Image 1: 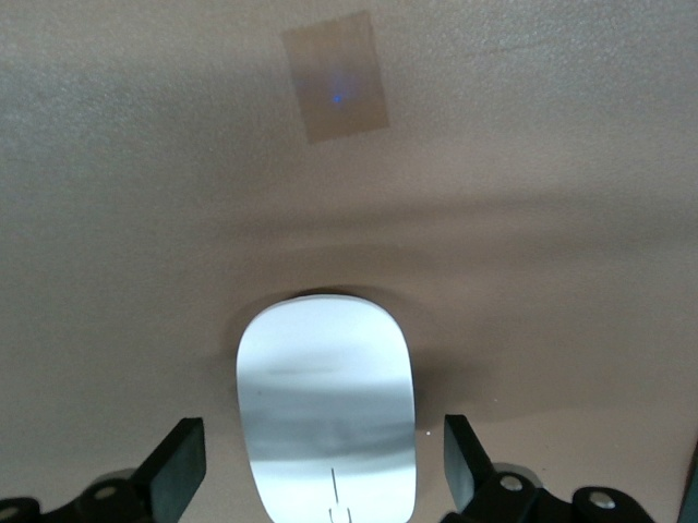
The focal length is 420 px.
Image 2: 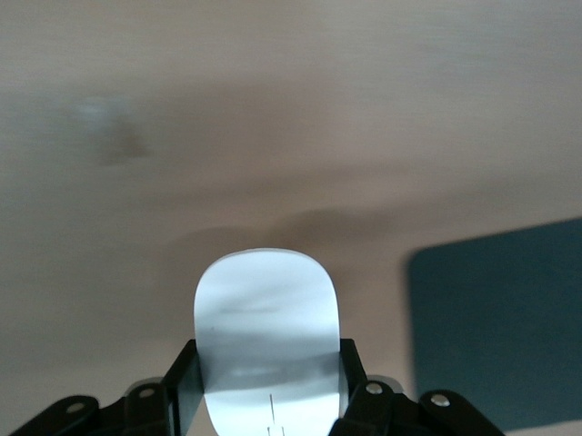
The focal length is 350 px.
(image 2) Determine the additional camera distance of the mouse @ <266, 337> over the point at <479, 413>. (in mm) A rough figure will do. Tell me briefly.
By about 46 mm.

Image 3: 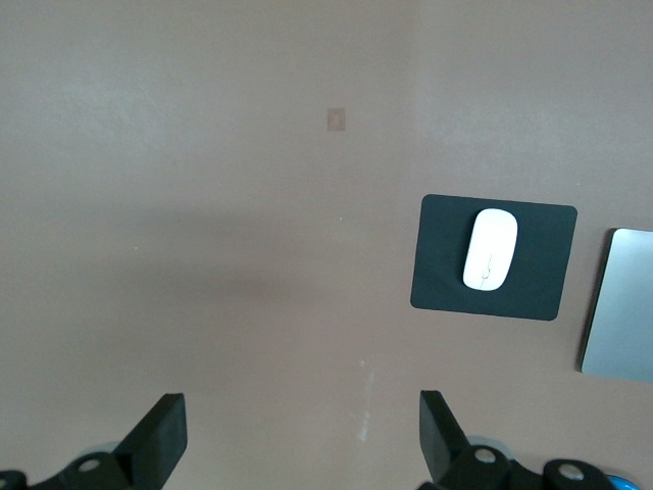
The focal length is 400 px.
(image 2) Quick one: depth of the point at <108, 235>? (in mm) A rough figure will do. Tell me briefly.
Approximately 177 mm.

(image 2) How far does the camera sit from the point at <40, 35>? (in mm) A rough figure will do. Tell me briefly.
About 143 mm from the camera.

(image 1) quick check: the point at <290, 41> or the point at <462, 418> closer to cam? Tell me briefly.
The point at <290, 41> sits closer.

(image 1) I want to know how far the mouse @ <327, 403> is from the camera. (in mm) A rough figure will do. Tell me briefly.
Roughly 143 mm.

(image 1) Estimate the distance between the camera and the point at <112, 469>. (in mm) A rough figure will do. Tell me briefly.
Looks like 175 mm.

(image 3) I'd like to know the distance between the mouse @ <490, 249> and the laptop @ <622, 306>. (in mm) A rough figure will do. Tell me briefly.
Looks like 203 mm.

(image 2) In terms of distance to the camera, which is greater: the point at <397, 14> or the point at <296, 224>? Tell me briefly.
The point at <296, 224> is more distant.

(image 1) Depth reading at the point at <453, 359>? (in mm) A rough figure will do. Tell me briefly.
I'd say 155 mm.

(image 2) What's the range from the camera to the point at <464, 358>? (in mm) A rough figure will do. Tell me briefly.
I'd estimate 220 mm.

